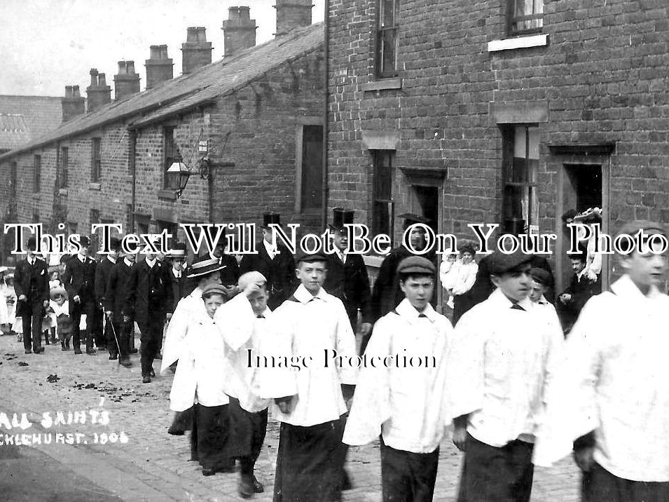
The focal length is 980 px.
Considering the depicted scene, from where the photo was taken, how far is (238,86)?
57.8 ft

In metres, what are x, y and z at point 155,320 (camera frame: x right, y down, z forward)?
(-2.25, 0.88, 12.37)

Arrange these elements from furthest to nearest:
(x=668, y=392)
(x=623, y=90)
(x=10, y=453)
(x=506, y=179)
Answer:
(x=506, y=179)
(x=623, y=90)
(x=10, y=453)
(x=668, y=392)

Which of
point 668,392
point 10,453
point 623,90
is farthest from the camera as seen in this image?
point 623,90

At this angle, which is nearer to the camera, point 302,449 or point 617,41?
point 302,449

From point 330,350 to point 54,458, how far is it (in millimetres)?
3108

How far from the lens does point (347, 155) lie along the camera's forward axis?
14.8 m

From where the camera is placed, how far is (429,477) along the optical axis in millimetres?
5461

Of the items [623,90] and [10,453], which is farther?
[623,90]

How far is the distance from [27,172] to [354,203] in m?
13.2

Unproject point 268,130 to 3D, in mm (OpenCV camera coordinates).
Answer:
(-1205, -2199, 18000)

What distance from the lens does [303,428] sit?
20.3 feet

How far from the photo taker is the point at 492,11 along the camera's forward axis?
38.0 ft

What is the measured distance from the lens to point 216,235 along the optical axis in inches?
577

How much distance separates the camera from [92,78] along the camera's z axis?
90.5 feet

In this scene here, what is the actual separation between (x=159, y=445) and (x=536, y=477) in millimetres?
3331

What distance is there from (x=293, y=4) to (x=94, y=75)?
299 inches

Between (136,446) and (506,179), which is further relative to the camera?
(506,179)

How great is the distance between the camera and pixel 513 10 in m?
11.4

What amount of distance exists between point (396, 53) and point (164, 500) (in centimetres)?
840

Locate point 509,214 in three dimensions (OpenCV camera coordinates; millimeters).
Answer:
(2077, -436, 11664)

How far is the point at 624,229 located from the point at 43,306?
456 inches

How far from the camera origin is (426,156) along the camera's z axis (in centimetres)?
1295
